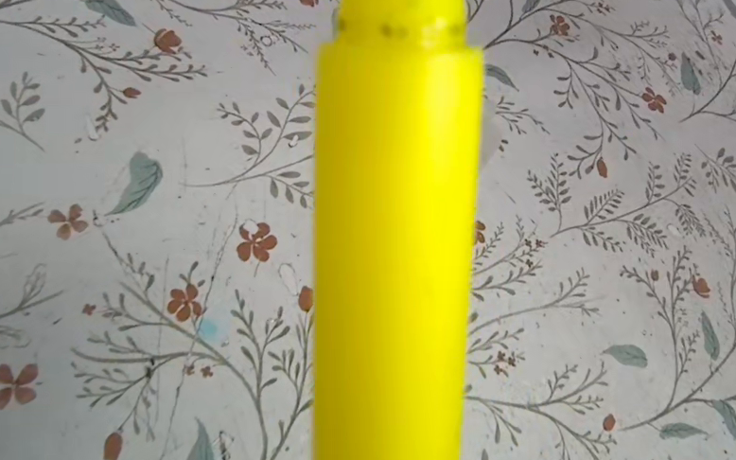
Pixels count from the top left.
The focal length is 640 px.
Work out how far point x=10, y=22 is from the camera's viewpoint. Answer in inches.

Around 9.9 in.

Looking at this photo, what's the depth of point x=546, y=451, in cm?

Close to 27.5 cm.

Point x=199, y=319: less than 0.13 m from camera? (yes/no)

no

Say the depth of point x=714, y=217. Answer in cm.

37.6 cm from the camera.

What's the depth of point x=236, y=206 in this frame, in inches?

The depth is 10.3 in.

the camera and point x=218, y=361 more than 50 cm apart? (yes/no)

no

